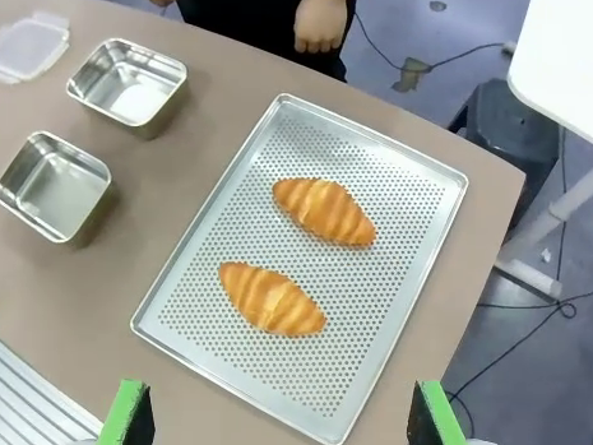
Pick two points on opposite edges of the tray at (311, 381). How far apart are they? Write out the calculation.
True size ≈ 30.8 cm
Edge pixels: (204, 204), (407, 317)
Apparent size = √((407 - 204)² + (317 - 204)²) = 232 px
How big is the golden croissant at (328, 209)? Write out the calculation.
True size ≈ 14.4 cm
Edge pixels: (276, 183), (375, 233)
Apparent size = √((375 - 276)² + (233 - 183)²) = 111 px
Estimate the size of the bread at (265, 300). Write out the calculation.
True size ≈ 13.4 cm
Edge pixels: (221, 285), (325, 320)
Apparent size = √((325 - 221)² + (320 - 285)²) = 110 px
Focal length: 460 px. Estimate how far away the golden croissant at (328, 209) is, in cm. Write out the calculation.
Depth = focal length · true size / apparent size = 460 · 14.4 / 111 = 59.7 cm
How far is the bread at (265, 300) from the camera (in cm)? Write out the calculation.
Depth = focal length · true size / apparent size = 460 · 13.4 / 110 = 56.0 cm
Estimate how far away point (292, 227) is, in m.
0.611
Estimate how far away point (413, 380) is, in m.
0.546
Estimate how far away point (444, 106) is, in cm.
169.8
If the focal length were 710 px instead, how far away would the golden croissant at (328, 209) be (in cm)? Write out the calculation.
Depth = focal length · true size / apparent size = 710 · 14.4 / 111 = 92.1 cm
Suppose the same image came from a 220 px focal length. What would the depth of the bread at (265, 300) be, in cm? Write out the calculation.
Depth = focal length · true size / apparent size = 220 · 13.4 / 110 = 26.8 cm
